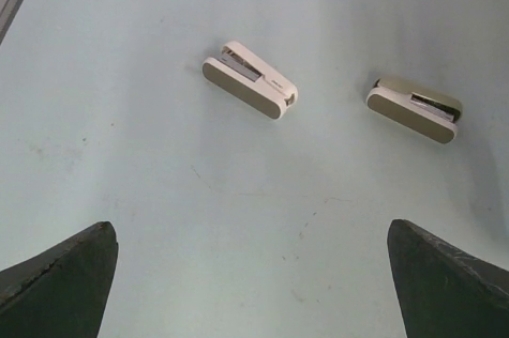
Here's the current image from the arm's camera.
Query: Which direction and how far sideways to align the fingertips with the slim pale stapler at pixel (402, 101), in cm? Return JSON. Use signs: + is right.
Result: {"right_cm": 16.2}
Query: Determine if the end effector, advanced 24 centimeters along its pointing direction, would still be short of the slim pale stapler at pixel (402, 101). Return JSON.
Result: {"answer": true}
